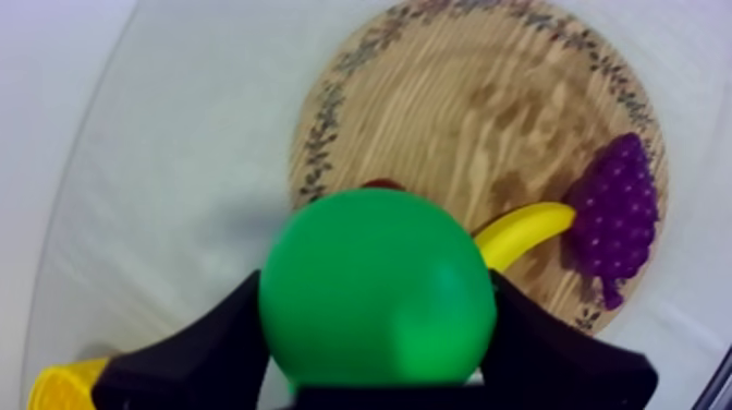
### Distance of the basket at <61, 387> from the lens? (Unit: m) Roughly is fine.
0.28 m

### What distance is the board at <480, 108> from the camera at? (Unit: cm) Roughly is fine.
33 cm

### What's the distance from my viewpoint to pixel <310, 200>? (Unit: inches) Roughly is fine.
13 in

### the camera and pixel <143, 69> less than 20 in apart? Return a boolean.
true

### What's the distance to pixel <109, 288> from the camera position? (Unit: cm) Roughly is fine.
38 cm

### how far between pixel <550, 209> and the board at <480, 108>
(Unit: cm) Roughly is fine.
10 cm

